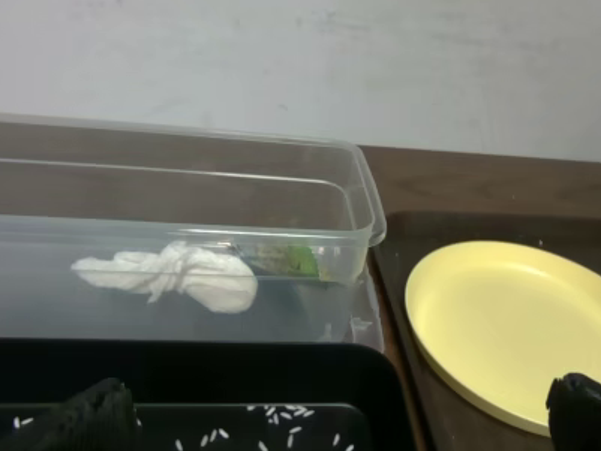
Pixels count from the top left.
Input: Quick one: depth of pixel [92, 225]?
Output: Estimated at 24.6 centimetres.
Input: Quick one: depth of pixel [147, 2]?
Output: Estimated at 52.4 centimetres.
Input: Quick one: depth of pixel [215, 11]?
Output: Estimated at 53.0 centimetres.
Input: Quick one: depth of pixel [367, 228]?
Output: Estimated at 26.0 centimetres.
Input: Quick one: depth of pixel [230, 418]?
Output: Estimated at 27.0 centimetres.
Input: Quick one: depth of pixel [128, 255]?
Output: Estimated at 25.6 centimetres.
